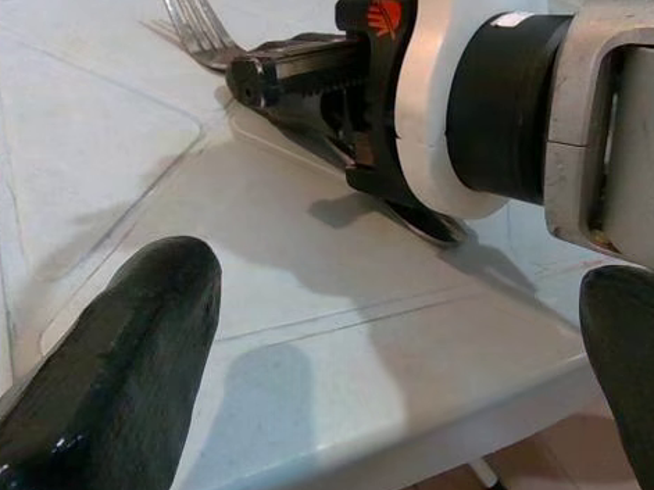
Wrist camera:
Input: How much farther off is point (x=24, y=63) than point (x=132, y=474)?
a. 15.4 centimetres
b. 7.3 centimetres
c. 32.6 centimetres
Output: a
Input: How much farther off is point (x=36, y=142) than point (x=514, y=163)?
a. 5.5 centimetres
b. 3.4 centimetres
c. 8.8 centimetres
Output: a
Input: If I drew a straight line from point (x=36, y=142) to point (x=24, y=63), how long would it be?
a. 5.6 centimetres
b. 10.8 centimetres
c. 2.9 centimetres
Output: a
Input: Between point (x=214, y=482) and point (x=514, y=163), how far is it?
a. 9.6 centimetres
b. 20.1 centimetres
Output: a
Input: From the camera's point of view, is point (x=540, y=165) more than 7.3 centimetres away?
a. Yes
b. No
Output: a
